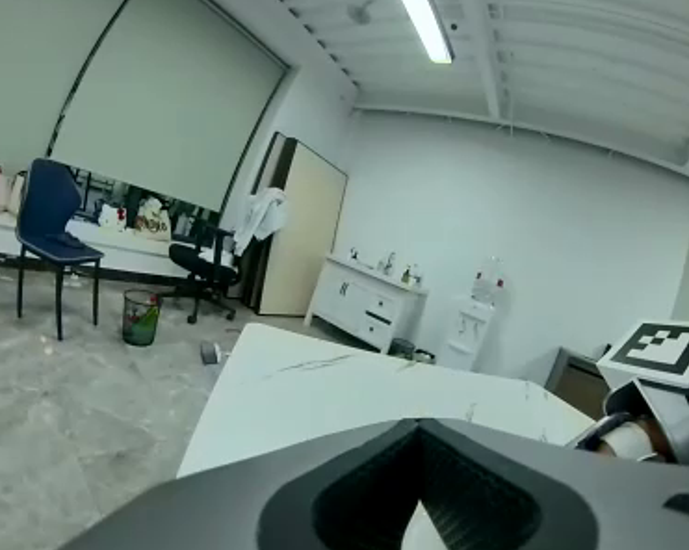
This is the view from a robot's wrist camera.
Q: camera to the surface at (650,160) distance pls
(Unit: metres) Digits only.
A: 1.52
Q: 2 meters: is the surface at (390,240) farther than that from the camera? (yes/no)
A: Yes.
Q: At what distance from the camera does the surface at (405,305) appear, in metres? Digits only.
A: 2.59
Q: Range to the surface at (175,238), in metres? Digits only.
A: 2.86
Q: Camera-to-surface at (600,136) range, in metres? Digits only.
A: 1.81
